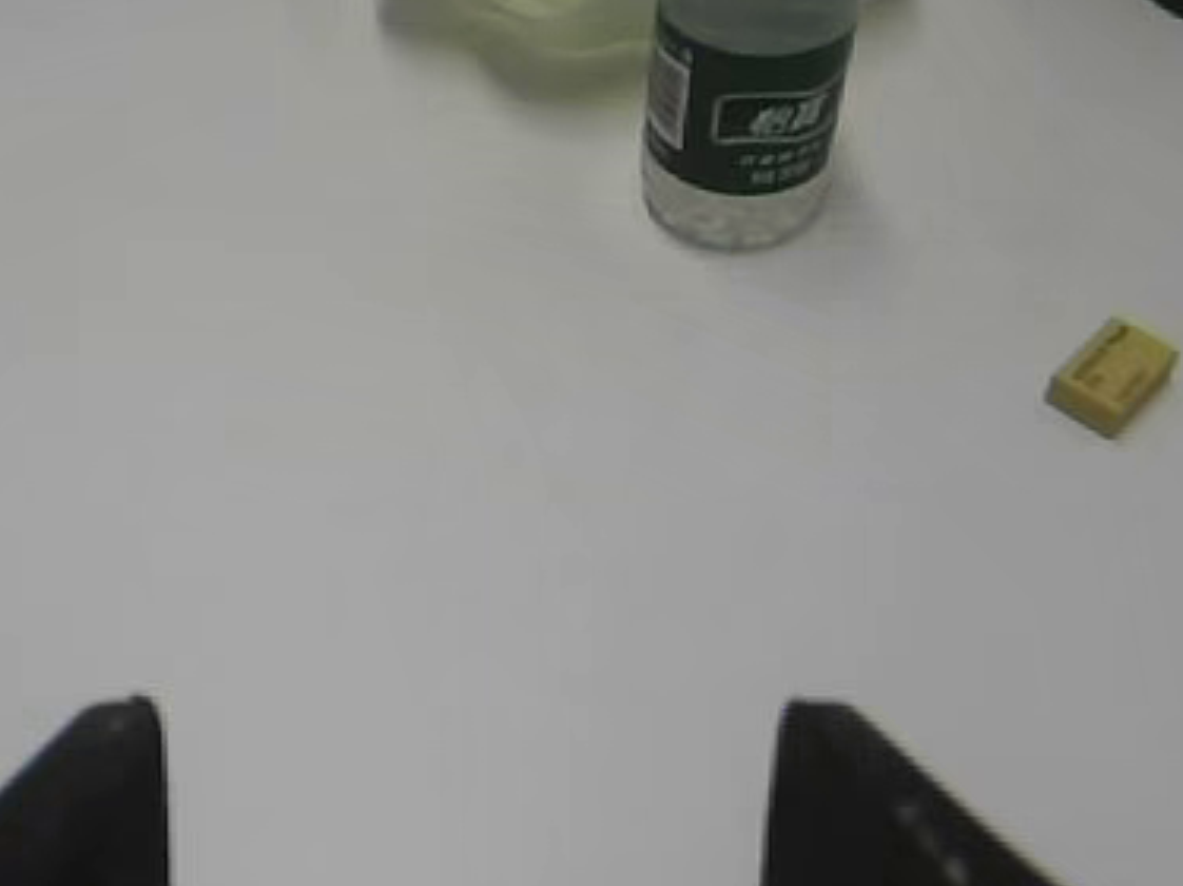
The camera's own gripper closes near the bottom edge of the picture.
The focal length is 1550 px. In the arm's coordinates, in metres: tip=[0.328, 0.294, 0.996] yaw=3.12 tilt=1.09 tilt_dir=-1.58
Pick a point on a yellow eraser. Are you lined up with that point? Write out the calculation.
Yellow eraser: pixel (1118, 371)
Spot straight below the gripper: below the image
Offset right in the image ≈ 0.185 m
Offset up in the image ≈ 0.245 m
Image right, in the arm's axes = (cos(yaw), sin(yaw)) = (cos(3.12), sin(3.12)) = (-1.000, 0.022)
Image up, in the arm's axes = (-sin(yaw), cos(yaw)) = (-0.022, -1.000)
Move = offset right × image right + offset up × image up = 0.185 × (-1.000, 0.022) + 0.245 × (-0.022, -1.000) = (-0.190, -0.241) m
Goal = tip + move = (0.328, 0.294) + (-0.190, -0.241) = (0.138, 0.053) m
Distance to move = √((-0.190)² + (-0.241)²) = 0.307 m
Lined up (within 0.02 m)? 0.307 ≥ 0.02, so no
